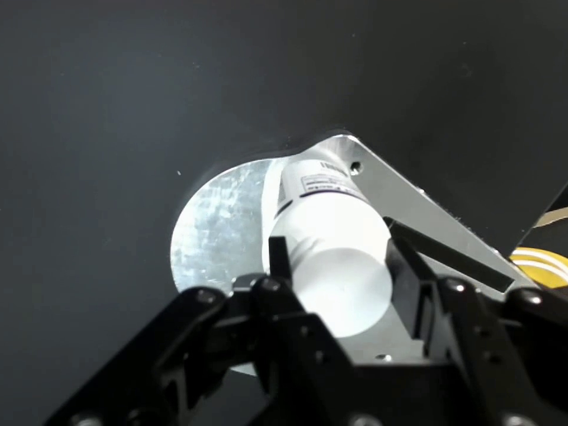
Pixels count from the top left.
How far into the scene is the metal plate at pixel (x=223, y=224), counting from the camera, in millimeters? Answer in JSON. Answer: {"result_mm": 273}
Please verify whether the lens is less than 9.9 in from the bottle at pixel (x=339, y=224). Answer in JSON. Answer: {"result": true}
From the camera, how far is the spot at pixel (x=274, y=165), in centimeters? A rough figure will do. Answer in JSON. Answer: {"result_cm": 26}
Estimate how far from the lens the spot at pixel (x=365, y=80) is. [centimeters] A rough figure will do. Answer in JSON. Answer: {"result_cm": 26}
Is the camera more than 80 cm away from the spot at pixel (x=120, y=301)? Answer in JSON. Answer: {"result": false}
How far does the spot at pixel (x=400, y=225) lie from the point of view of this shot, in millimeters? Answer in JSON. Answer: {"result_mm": 274}
